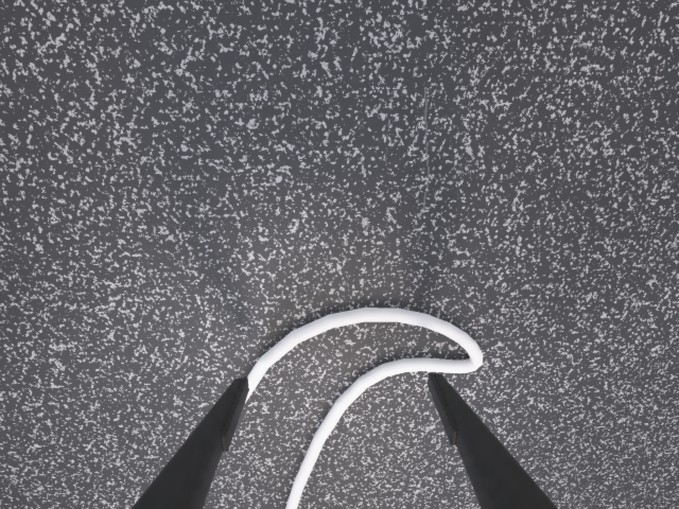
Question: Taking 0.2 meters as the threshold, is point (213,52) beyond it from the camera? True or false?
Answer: false

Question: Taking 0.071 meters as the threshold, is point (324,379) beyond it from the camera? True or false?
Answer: true

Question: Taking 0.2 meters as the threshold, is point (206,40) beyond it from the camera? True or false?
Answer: false

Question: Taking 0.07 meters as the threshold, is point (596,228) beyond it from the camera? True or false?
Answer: true

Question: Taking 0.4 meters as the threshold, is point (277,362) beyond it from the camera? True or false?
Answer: false

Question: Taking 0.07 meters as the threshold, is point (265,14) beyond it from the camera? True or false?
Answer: true

